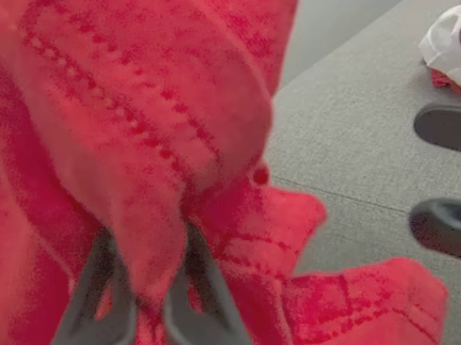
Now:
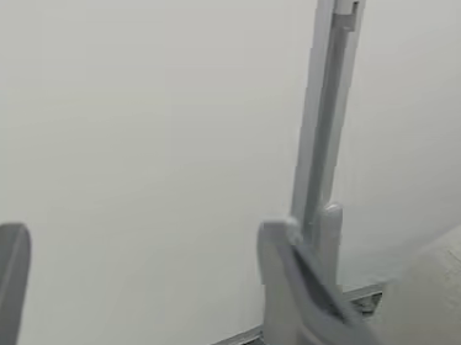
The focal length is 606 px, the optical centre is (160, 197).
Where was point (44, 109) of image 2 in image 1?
out of view
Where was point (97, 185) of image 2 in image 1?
out of view
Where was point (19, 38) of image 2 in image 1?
out of view
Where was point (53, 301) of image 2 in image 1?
out of view
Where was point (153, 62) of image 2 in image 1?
out of view
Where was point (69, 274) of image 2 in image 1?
out of view
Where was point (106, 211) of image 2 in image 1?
out of view
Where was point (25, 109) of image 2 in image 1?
out of view
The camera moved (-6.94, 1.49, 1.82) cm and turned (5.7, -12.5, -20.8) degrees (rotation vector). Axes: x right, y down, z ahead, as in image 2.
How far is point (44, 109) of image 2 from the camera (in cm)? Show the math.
Same point in image 1: out of view, so can't triangulate
Depth by eye ≈ 55.5 cm
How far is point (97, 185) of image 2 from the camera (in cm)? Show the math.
Same point in image 1: out of view, so can't triangulate
Depth by eye ≈ 61.5 cm
